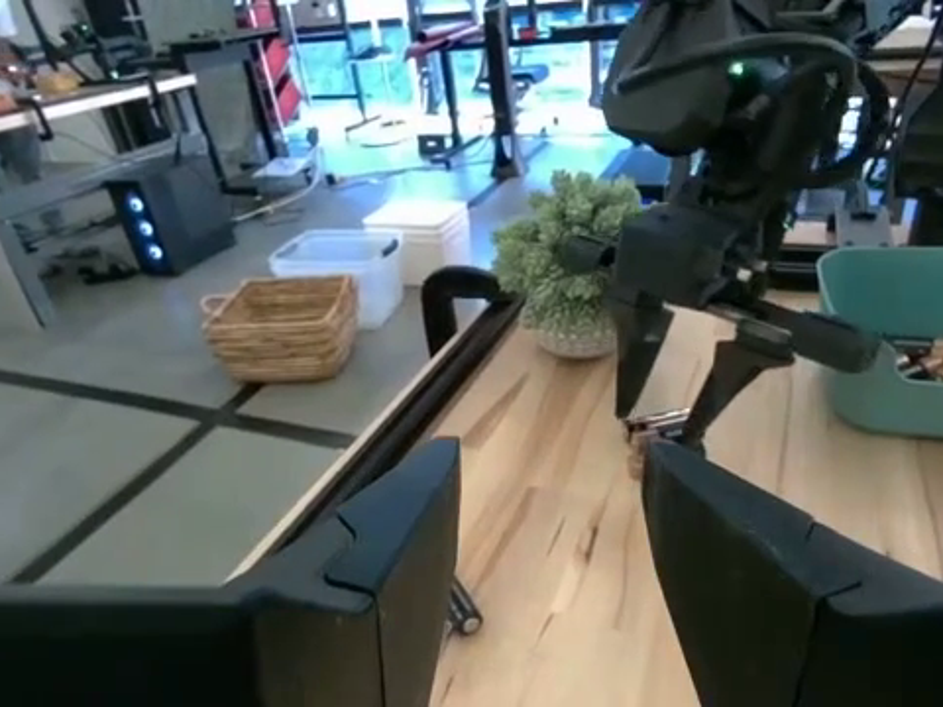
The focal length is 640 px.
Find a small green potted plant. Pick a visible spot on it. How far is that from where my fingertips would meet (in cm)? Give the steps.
Where the fingertips would meet: pixel (558, 470), depth ≈ 11.0 cm
Small green potted plant: pixel (586, 207), depth ≈ 46.7 cm
Forward = object depth - fingertip depth = 46.7 - 11.0 = 35.7 cm
Right of the fingertips ≈ 5.4 cm
Down from the fingertips ≈ -13.1 cm
Total distance = √(forward² + right² + down²) = √(35.7² + 5.4² + (-13.1)²) = 38.4 cm
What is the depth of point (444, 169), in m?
4.241
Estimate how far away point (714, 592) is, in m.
0.078
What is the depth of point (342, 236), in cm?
256.1
